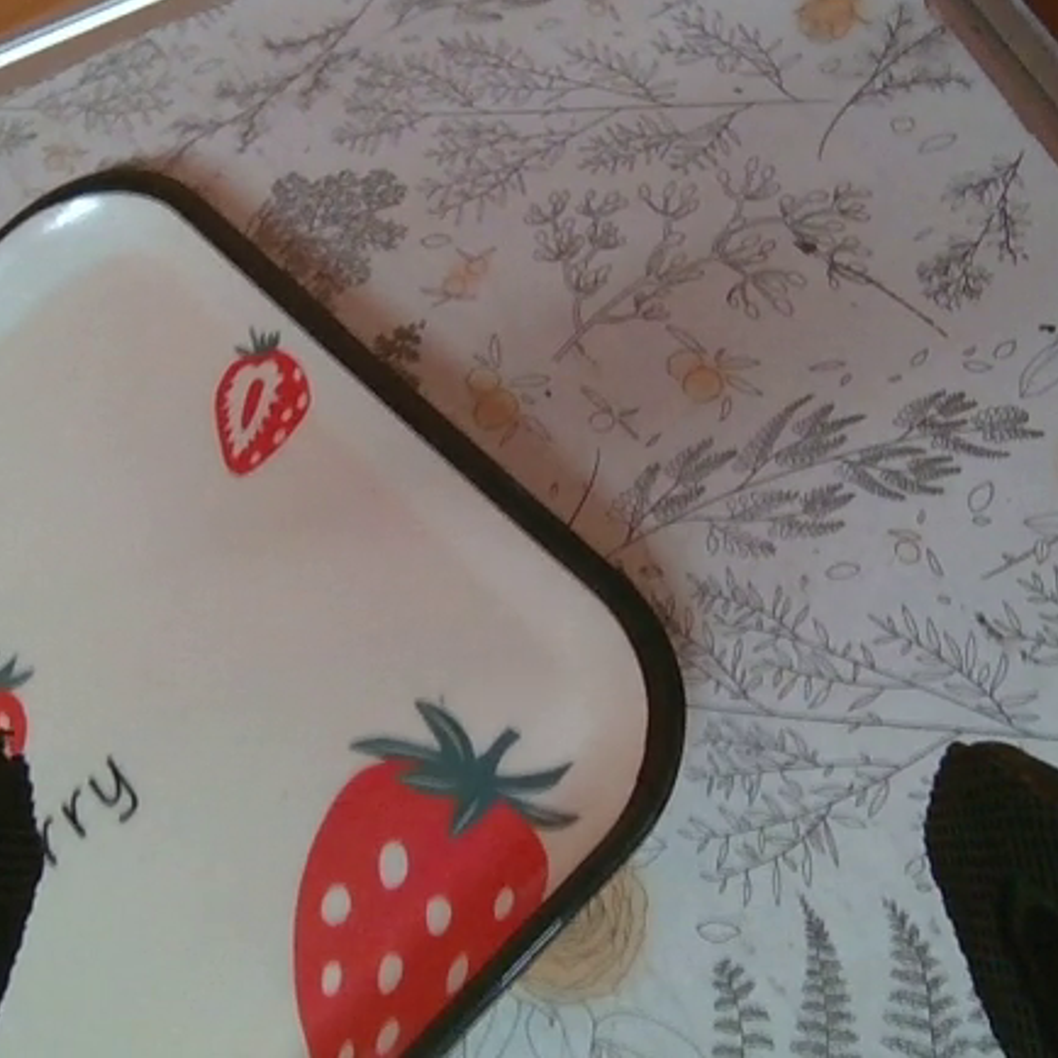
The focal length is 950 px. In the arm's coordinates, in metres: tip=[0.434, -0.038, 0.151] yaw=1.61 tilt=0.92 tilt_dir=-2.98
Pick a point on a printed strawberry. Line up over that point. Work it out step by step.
Printed strawberry: pixel (427, 869)
Going straight down, the gripper lands at: (578, 865)
Offset right in the picture ~ -0.037 m
Offset up in the picture ~ 0.000 m
Picture right, in the arm's axes = (cos(yaw), sin(yaw)) = (cos(1.61), sin(1.61)) = (-0.039, 0.999)
Picture up, in the arm's axes = (-sin(yaw), cos(yaw)) = (-0.999, -0.039)
Move = offset right * picture right + offset up * picture up = -0.037 * (-0.039, 0.999) + 0.000 * (-0.999, -0.039) = (0.001, -0.037) m
Target = tip + move = (0.434, -0.038) + (0.001, -0.037) = (0.435, -0.075) m
Length of the move = sqrt(0.001**2 + (-0.037)**2) = 0.037 m
Lined up before the move (within 0.02 m)? 0.037 >= 0.02, so no
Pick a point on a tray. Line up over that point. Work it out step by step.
Tray: pixel (347, 722)
Going straight down, the gripper lands at: (578, 865)
Offset right in the picture ~ -0.058 m
Offset up in the picture ~ 0.035 m
Picture right, in the arm's axes = (cos(yaw), sin(yaw)) = (cos(1.61), sin(1.61)) = (-0.039, 0.999)
Picture up, in the arm's axes = (-sin(yaw), cos(yaw)) = (-0.999, -0.039)
Move = offset right * picture right + offset up * picture up = -0.058 * (-0.039, 0.999) + 0.035 * (-0.999, -0.039) = (-0.033, -0.059) m
Target = tip + move = (0.434, -0.038) + (-0.033, -0.059) = (0.401, -0.097) m
Length of the move = sqrt((-0.033)**2 + (-0.059)**2) = 0.068 m
Lined up before the move (within 0.02 m)? 0.068 >= 0.02, so no
